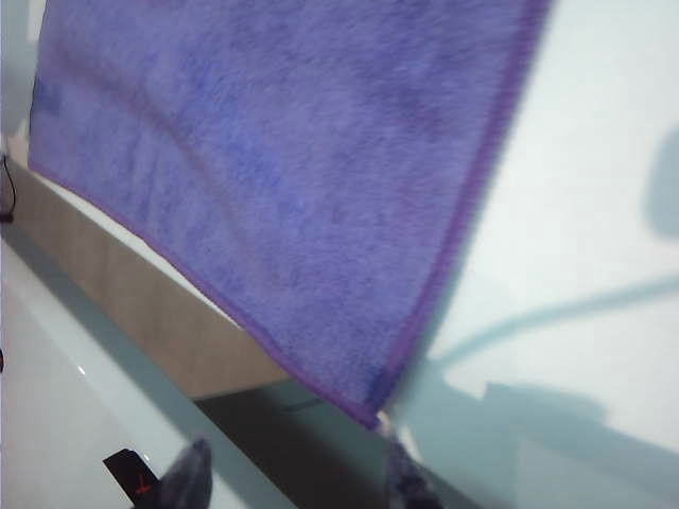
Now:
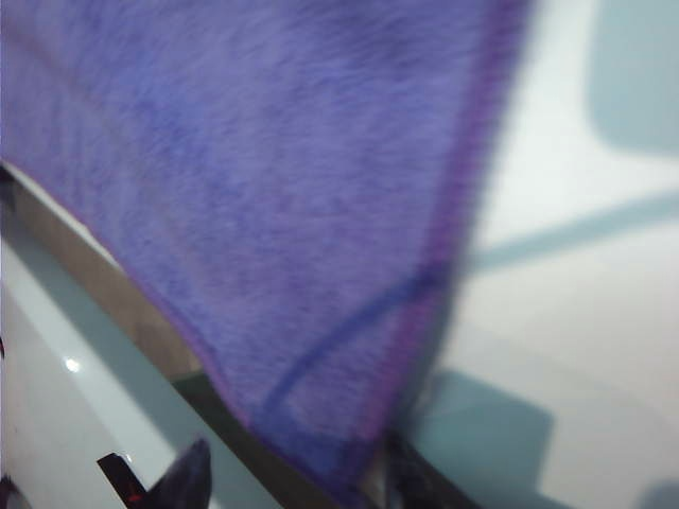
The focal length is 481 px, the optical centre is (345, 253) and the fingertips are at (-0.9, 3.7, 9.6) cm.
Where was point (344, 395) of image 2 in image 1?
[378, 340]
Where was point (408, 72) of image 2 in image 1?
[440, 137]
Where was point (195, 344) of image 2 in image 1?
[248, 325]
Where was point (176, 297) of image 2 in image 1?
[231, 292]
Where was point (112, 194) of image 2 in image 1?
[181, 213]
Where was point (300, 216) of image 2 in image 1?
[351, 226]
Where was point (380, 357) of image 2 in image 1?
[407, 313]
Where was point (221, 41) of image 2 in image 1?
[304, 108]
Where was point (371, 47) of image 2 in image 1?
[417, 121]
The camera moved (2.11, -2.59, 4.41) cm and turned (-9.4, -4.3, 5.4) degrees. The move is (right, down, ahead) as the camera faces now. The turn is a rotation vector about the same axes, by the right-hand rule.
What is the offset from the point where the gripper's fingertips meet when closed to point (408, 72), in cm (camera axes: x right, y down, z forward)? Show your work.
In image 1: (440, 137)
Lens distortion: small
With the camera's turn undone = (440, 137) rotated by (9.4, 4.3, -5.4) degrees = (469, 35)
Shift in x = 469 - 408 = 61 px
Pixels from centre = 469 - 345 = 124 px
Depth = (focal length × move right - pixels from centre × move ahead) / shift = (481 × 2.11 - 124 × 4.41) / 61 = (1014.91 - 546.84) / 61 = 468.07 / 61 = 7.7 cm
Right of the camera = (x - centre x) × depth / focal length = (408 - 345) × 7.7 / 481 = 1.0 cm
Down from the camera = (y - centre y) × depth / focal length = (72 - 253) × 7.7 / 481 = -2.9 cm
Offset = (right, down, depth) - fingertips = (1.0, -2.9, 7.7) - (-0.9, 3.7, 9.6) = (1.9, -6.6, -1.9) cm
Would the fingertips close on that exact spot? no
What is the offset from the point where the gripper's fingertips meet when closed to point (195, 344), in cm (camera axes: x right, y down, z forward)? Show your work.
In image 1: (248, 325)
Lens distortion: small
With the camera's turn undone = (248, 325) rotated by (9.4, 4.3, -5.4) degrees = (289, 252)
Shift in x = 289 - 195 = 94 px
Pixels from centre = 289 - 345 = -56 px
Depth = (focal length × move right - pixels from centre × move ahead) / shift = (481 × 2.11 - (-56) × 4.41) / 94 = (1014.91 - (-246.96)) / 94 = 1261.87 / 94 = 13.4 cm
Right of the camera = (x - centre x) × depth / focal length = (195 - 345) × 13.4 / 481 = -4.2 cm
Down from the camera = (y - centre y) × depth / focal length = (344 - 253) × 13.4 / 481 = 2.5 cm
Offset = (right, down, depth) - fingertips = (-4.2, 2.5, 13.4) - (-0.9, 3.7, 9.6) = (-3.3, -1.2, 3.8) cm
Would the fingertips close on that exact spot? no
